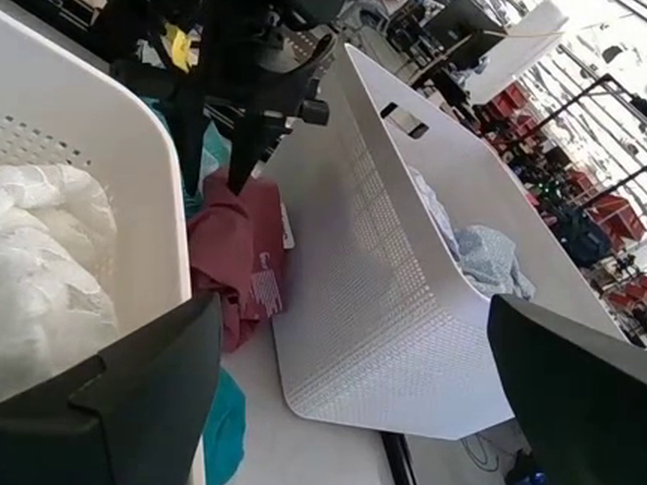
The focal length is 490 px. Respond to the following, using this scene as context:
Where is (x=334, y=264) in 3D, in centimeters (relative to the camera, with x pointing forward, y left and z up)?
(44.4, -1.0, -2.0)

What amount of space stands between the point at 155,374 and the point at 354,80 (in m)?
0.470

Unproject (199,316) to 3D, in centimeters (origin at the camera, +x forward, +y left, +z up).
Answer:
(8.8, 2.3, -1.4)

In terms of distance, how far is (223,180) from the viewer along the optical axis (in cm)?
43.4

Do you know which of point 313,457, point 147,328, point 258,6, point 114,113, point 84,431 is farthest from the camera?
point 313,457

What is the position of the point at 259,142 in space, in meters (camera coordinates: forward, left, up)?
(0.400, 0.053, 0.083)

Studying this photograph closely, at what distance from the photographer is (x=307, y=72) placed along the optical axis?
0.338 metres

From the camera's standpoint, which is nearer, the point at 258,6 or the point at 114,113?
the point at 114,113

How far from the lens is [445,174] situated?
71.7 centimetres

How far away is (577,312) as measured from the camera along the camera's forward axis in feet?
1.775

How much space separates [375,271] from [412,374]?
9.3 cm

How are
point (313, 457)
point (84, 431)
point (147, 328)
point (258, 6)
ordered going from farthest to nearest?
point (313, 457) > point (258, 6) > point (147, 328) > point (84, 431)

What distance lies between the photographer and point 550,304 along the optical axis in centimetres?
56.4

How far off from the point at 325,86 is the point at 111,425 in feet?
1.727

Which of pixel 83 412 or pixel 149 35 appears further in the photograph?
pixel 149 35

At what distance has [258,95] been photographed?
0.341 meters

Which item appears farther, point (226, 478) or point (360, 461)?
point (360, 461)

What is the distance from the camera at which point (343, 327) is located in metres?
0.408

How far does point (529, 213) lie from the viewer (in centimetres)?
63.3

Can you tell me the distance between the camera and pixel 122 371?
2.63 inches

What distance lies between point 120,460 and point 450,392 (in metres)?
0.423

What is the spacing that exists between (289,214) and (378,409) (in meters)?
0.221

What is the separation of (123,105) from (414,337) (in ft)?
0.843
